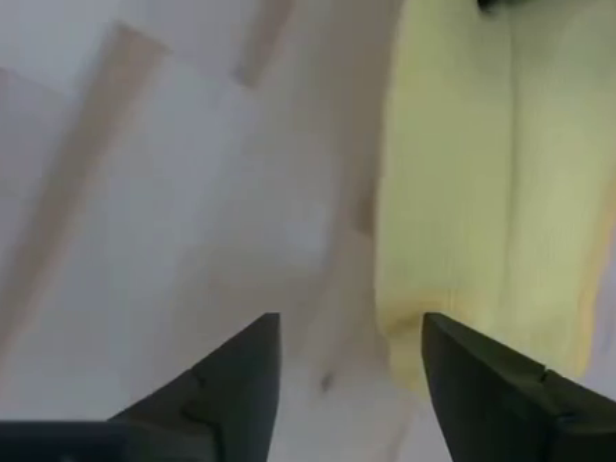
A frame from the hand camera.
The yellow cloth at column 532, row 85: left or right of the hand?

right

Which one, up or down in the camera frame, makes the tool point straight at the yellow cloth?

up

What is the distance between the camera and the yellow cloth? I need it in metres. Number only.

0.15

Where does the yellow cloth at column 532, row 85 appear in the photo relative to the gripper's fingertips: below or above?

above

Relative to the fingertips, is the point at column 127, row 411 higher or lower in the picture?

lower

